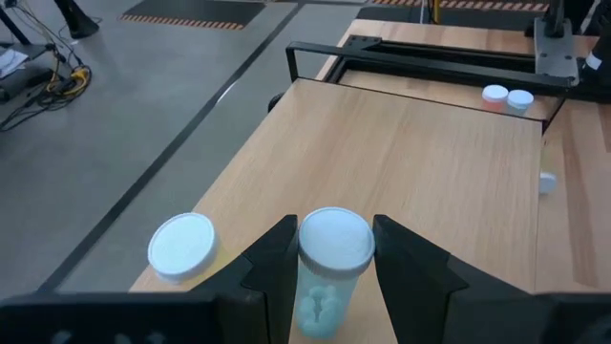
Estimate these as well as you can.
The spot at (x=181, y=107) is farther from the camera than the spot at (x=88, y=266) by 0.627 m.
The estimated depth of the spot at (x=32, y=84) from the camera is 2.292 m.
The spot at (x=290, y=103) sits 0.261 m from the camera.
